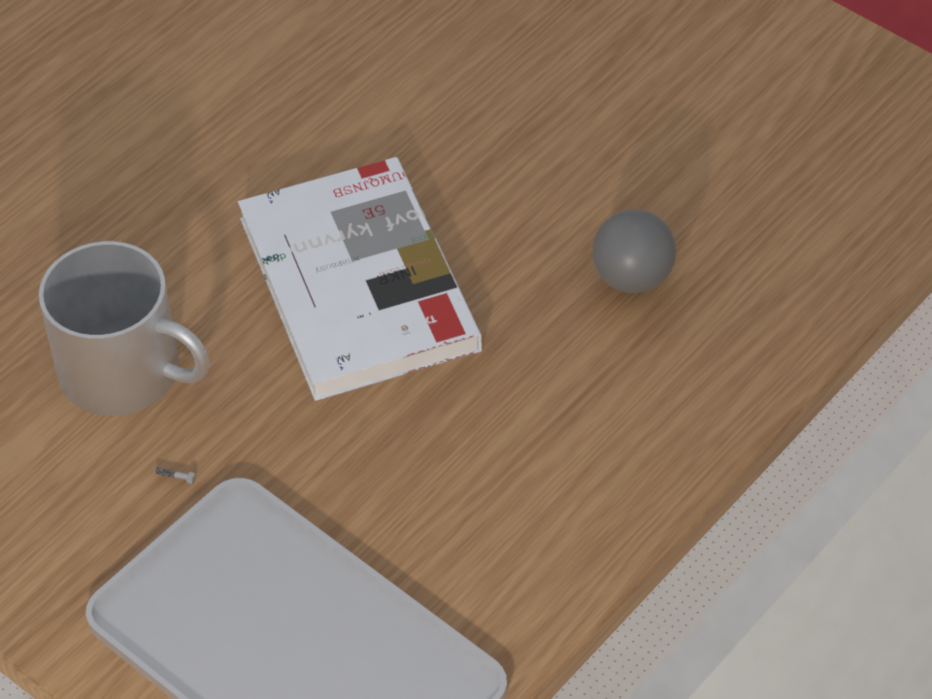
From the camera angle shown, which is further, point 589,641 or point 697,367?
point 697,367

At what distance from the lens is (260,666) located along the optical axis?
1.722 m

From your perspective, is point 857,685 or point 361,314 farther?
point 361,314

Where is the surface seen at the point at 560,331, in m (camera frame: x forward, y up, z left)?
(1.897, 0.013, -0.069)

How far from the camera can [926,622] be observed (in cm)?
139.0

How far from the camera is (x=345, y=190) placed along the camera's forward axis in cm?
196.1

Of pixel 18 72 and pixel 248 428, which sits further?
pixel 18 72

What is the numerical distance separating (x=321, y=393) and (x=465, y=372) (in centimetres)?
10.5

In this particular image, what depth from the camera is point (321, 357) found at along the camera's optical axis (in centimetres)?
186.1

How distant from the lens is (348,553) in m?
1.767

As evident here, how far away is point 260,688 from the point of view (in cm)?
171.1

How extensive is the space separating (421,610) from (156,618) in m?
0.179

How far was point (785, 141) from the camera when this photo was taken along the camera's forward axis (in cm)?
201.0

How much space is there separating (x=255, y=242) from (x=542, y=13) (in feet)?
1.111

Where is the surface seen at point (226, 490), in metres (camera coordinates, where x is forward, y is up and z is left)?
(1.810, -0.099, 0.167)

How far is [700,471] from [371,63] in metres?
0.470

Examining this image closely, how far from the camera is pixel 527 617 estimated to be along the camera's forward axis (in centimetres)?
174.5
